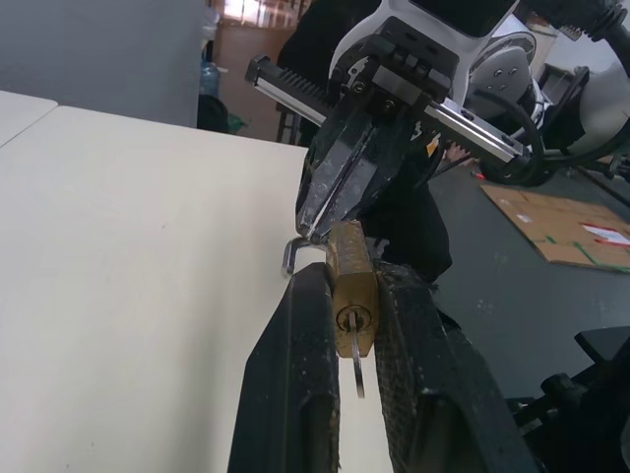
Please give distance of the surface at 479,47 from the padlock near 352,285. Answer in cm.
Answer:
12.9
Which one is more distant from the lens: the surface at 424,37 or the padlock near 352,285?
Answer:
surface at 424,37
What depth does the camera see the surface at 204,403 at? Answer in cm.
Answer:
22.9
